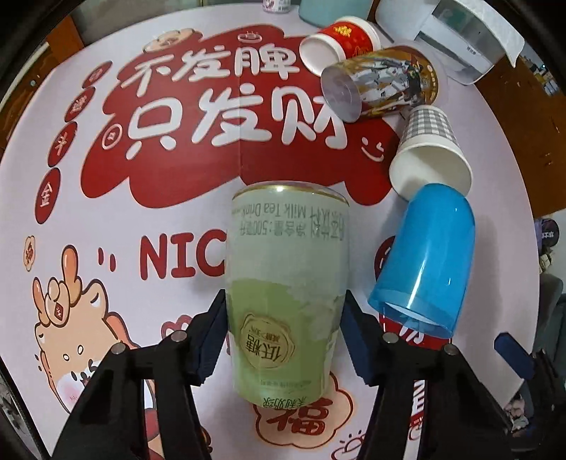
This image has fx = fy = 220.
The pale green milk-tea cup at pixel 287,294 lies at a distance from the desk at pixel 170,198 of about 117 mm.
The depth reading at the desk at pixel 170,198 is 146 mm.
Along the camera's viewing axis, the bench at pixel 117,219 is 137 mm out.
